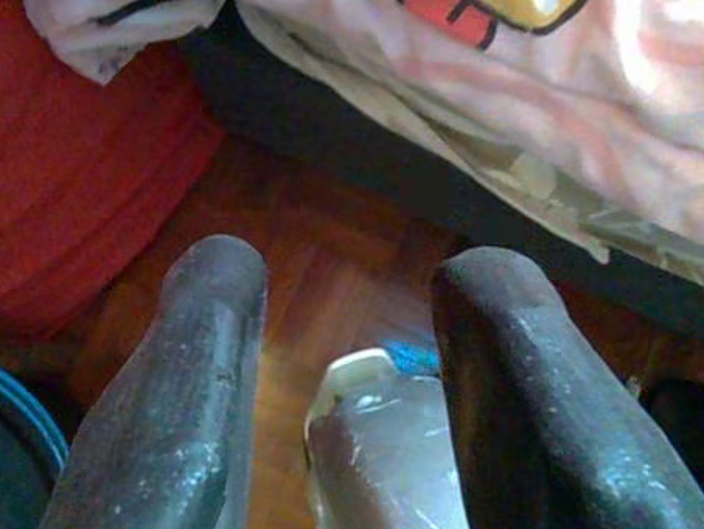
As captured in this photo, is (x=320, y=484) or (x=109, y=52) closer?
(x=320, y=484)

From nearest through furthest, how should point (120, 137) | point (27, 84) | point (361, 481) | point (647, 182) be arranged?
point (361, 481)
point (647, 182)
point (27, 84)
point (120, 137)

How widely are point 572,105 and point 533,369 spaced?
0.25 metres

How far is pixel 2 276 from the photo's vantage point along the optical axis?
1.548 ft

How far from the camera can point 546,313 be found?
3.03 inches

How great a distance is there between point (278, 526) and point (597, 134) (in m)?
0.49

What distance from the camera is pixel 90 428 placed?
0.203 ft

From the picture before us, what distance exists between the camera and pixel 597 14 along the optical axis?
10.13 inches

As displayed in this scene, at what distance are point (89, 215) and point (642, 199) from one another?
0.43 m

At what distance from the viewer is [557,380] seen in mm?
66

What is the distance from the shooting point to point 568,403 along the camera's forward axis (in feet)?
0.21

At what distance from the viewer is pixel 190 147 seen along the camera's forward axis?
629mm

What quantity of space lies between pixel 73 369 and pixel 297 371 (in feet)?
0.79

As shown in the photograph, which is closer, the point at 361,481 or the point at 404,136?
the point at 361,481

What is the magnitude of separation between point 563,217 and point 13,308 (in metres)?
0.45

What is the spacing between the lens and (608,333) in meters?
0.65

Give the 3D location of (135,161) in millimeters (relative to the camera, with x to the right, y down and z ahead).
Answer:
(-198, -94, 553)

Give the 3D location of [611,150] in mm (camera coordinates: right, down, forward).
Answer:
(122, -54, 301)

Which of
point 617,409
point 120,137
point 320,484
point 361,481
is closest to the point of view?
point 617,409

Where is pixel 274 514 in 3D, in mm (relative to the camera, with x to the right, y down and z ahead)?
(-79, 249, 624)

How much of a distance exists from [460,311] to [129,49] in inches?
17.10

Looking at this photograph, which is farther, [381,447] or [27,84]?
[27,84]

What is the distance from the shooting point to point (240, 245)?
0.10m
